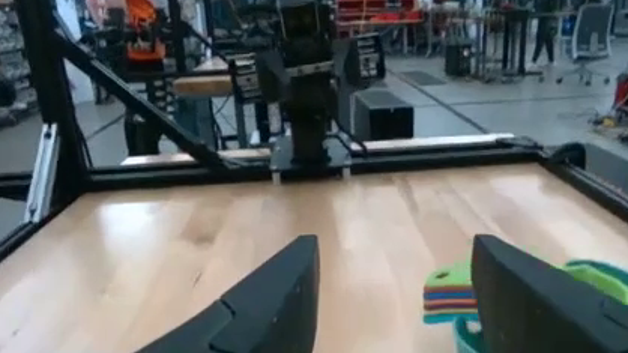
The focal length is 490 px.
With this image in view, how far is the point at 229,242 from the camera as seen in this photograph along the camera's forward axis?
56.6 cm

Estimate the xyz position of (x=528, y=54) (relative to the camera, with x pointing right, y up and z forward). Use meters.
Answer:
(2.650, 1.507, 5.801)

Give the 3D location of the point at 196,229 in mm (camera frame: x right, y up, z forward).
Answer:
(-142, -64, 608)

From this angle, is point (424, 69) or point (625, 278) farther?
point (424, 69)

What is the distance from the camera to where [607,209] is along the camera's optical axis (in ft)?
1.872

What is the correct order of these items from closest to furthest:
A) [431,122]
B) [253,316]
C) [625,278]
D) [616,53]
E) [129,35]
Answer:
[253,316], [625,278], [129,35], [431,122], [616,53]

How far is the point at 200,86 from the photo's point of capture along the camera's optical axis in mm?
1992

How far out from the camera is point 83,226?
63.7cm

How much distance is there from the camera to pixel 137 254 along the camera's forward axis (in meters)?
0.554

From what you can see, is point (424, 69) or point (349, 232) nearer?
point (349, 232)

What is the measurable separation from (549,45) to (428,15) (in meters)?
1.468

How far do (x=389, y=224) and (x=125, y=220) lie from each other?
340 mm

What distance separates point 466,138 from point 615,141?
11.377ft

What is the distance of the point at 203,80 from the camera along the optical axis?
2.014m

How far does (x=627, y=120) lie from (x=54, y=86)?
14.557ft

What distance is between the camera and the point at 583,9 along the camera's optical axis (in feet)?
16.627

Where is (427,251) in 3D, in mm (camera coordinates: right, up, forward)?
(122, -80, 512)

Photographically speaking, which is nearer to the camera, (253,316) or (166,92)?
(253,316)

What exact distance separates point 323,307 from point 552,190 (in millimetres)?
396

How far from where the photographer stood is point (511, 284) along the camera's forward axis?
0.082m

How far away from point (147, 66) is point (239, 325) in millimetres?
2375

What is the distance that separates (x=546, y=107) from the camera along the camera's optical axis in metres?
4.527

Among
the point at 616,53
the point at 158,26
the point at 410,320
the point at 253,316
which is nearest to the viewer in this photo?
the point at 253,316
